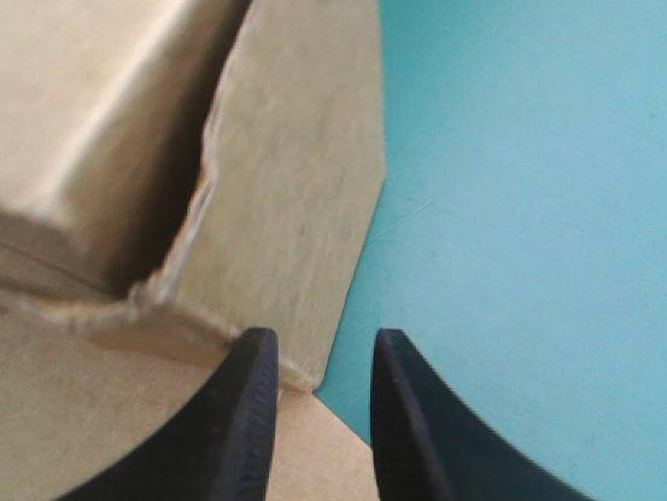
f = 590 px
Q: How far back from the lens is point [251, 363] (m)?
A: About 0.101 metres
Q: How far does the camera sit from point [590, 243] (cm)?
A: About 26.8 centimetres
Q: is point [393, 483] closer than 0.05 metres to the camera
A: No
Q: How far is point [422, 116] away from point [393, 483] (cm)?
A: About 22.0 centimetres
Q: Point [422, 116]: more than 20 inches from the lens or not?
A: No
